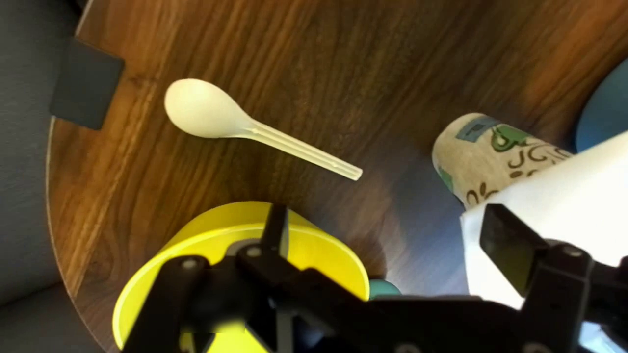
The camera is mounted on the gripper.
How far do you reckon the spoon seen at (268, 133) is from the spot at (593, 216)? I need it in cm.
19.7 cm.
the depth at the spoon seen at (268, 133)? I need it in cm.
25.1 cm.
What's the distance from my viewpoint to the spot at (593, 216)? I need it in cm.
19.0 cm.
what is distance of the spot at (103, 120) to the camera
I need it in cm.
22.1 cm.
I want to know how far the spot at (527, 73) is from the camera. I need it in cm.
27.8 cm.
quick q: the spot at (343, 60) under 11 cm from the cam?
No.
